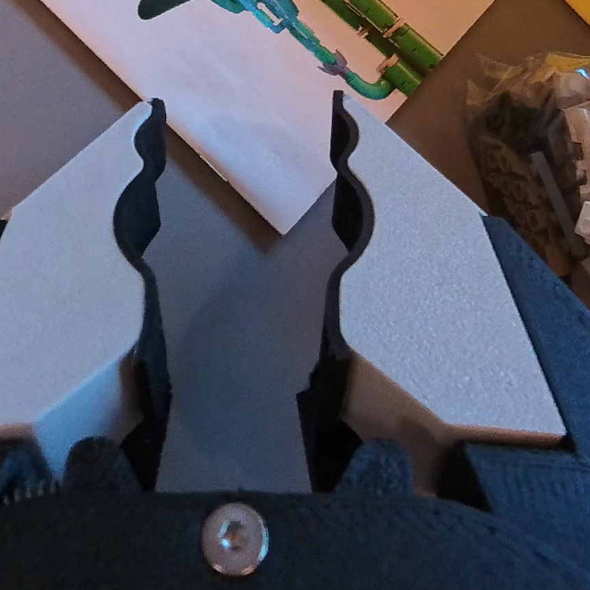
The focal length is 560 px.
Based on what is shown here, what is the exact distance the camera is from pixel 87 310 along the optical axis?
3.07 inches

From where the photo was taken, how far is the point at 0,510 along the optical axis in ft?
0.187

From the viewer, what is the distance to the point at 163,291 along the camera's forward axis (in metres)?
0.155

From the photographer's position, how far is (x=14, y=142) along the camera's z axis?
0.145 meters

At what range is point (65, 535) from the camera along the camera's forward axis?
0.185 feet

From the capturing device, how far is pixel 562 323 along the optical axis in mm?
81

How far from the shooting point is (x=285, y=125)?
0.177 m

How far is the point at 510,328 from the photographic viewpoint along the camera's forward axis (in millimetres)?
80
